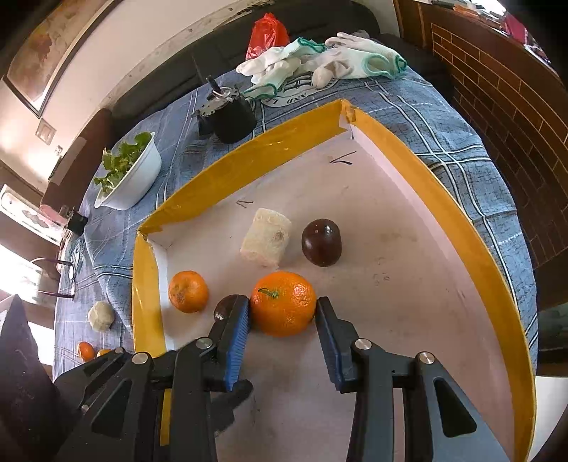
Which half of the picture would contain the part of the blue checked cloth at pixel [407, 105], right or left, after a flip that keeps the left and right edges where they are?
right
Sliding the yellow-rimmed tray at pixel [417, 281] straight sideways out of the frame, which way is the longer trip, left or right?
left
